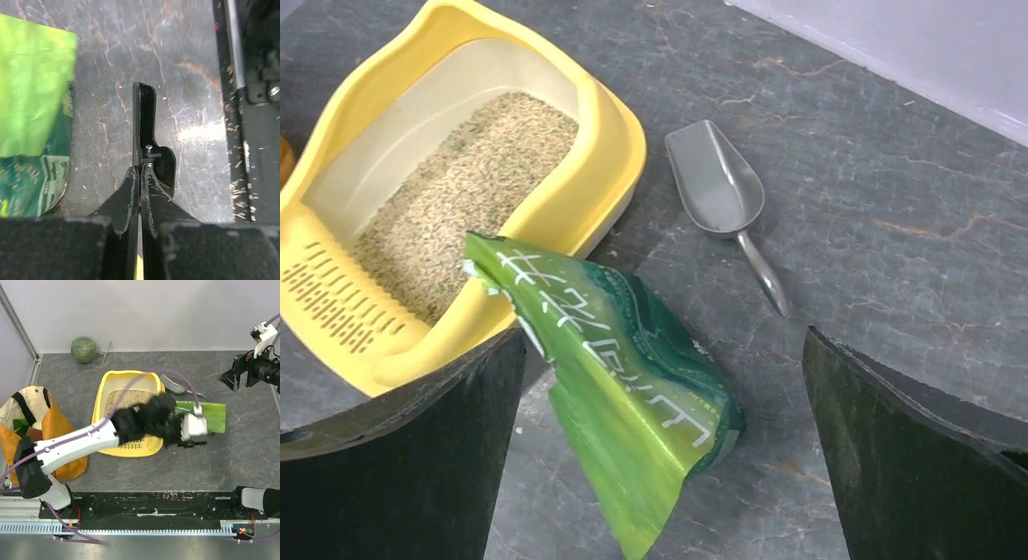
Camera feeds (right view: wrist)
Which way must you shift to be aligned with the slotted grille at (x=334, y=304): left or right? left
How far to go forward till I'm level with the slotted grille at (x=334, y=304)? 7.7 inches
